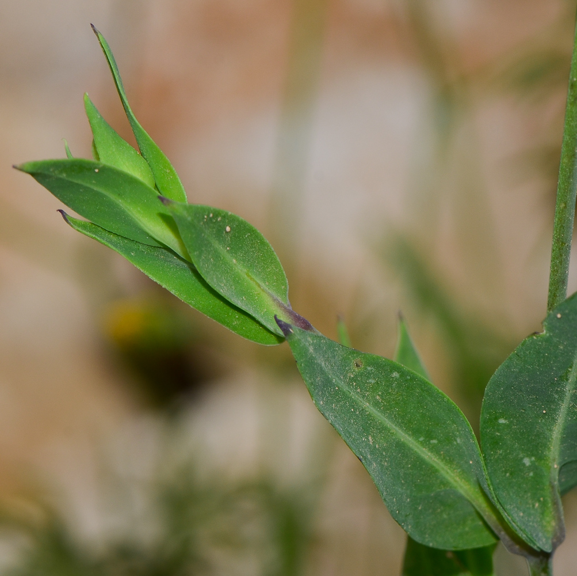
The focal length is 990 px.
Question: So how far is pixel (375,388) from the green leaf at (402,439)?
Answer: About 0.8 centimetres.

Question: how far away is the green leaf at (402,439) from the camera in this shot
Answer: About 12.9 centimetres.

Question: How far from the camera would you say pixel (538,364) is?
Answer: About 12.1 centimetres.

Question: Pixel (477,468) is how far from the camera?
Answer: About 13.2 centimetres.

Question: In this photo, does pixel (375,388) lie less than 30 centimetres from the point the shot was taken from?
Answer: Yes.

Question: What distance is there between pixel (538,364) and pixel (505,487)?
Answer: About 1.7 centimetres.

